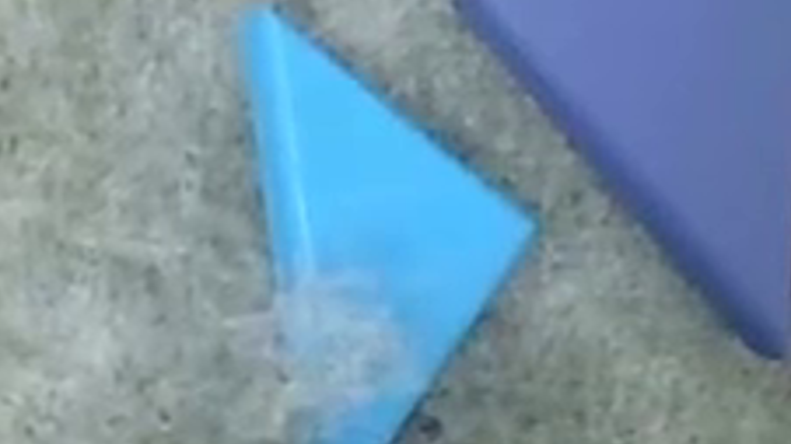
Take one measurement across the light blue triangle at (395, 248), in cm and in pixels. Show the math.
True span ~ 2.5 cm
Endpoints: (271, 265), (532, 231)
Span in the image = sqrt((532 - 271)**2 + (265 - 231)**2) = 263 px
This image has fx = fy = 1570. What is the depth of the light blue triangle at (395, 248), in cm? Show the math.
Distance from the camera = focal length * true span / span in the image = 1570 * 2.5 / 263 = 14.9 cm
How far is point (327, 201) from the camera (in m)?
0.145
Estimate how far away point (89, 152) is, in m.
0.153
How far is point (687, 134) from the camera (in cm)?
14.9
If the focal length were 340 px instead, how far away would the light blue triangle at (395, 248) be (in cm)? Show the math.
Distance from the camera = focal length * true span / span in the image = 340 * 2.5 / 263 = 3.2 cm
